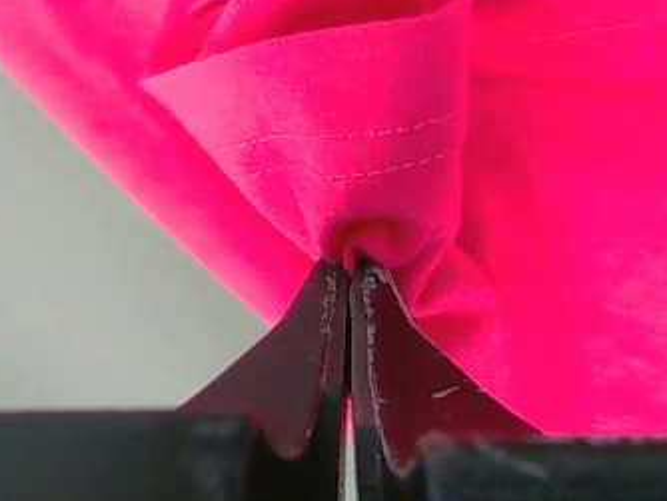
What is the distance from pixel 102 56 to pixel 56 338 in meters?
0.117

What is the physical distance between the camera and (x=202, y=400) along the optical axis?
0.283 ft

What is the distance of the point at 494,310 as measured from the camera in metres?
0.182

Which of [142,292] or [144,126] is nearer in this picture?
[144,126]

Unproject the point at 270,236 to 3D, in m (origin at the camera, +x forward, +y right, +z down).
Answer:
(0.211, -0.017, -0.004)

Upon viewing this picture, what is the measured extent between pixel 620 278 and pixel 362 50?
8.5cm

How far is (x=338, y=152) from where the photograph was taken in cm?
13.3

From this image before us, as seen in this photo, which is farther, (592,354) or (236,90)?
(592,354)

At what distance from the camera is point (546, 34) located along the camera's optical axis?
152 mm

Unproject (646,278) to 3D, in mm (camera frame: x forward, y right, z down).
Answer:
(172, 69, 6)

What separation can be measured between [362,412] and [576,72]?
10.4cm

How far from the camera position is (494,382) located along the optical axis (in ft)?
0.609

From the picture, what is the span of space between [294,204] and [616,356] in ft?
0.292

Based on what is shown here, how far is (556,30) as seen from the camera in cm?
15.0

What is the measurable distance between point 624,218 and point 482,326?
0.129ft

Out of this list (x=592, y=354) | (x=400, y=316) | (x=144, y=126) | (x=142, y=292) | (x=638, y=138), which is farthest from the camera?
(x=142, y=292)

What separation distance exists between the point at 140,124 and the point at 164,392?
0.329 ft

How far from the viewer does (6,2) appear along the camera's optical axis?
0.209 meters

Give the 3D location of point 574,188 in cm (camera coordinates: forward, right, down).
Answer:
(17.1, 5.3, -1.4)

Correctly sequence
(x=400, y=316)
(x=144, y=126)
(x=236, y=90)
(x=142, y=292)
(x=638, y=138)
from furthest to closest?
(x=142, y=292), (x=144, y=126), (x=638, y=138), (x=236, y=90), (x=400, y=316)

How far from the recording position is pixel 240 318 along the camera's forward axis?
0.242m

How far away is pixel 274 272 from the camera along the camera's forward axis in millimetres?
214

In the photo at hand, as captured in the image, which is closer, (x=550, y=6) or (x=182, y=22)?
(x=550, y=6)
